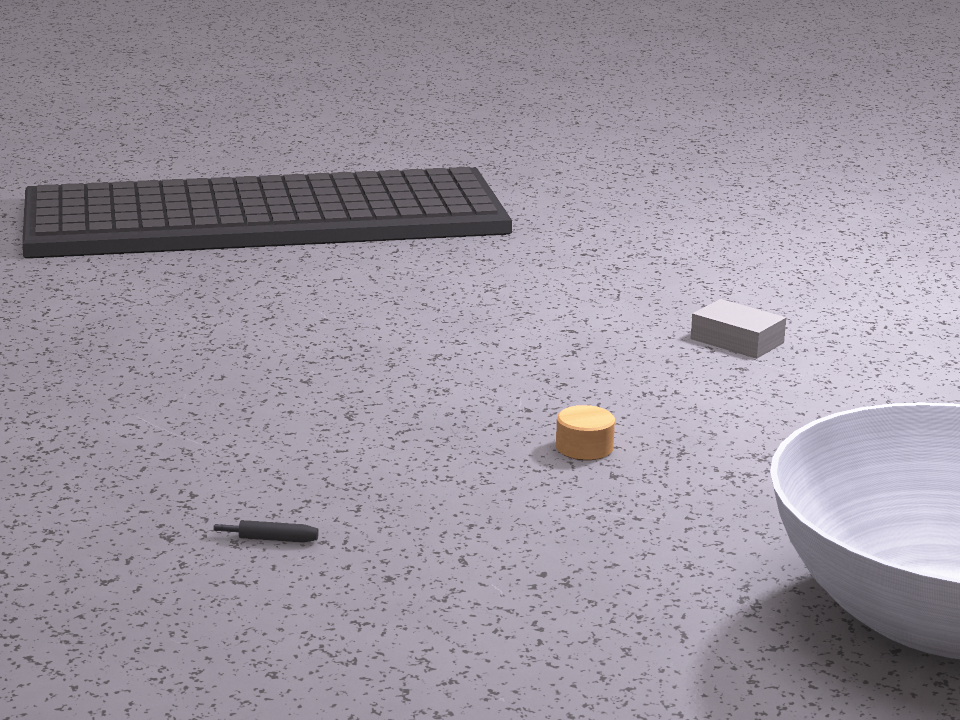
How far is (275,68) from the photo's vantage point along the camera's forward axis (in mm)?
1852

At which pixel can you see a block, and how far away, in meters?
[738,328], 1.202 meters

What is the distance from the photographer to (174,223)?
136.8 cm

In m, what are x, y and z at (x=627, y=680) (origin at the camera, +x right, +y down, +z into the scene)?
(0.067, 0.146, 0.852)

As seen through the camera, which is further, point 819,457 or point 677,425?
point 677,425

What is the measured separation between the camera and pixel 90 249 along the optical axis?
134.8 cm

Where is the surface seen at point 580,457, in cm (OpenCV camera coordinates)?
(5.7, 5.5, 105.8)

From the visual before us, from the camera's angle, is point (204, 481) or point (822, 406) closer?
point (204, 481)

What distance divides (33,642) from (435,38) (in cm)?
121.6

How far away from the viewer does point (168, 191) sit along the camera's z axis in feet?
4.711

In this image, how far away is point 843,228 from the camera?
1439mm

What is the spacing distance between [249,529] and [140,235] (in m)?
0.447

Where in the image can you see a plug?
(271, 531)

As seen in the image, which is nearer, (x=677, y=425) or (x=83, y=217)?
(x=677, y=425)

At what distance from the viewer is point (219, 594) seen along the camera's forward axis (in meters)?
0.915

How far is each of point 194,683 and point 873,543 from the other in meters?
0.350

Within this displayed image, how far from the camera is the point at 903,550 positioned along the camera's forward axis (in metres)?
0.955

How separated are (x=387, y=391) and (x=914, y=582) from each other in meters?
0.418

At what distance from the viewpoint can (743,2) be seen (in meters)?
2.173
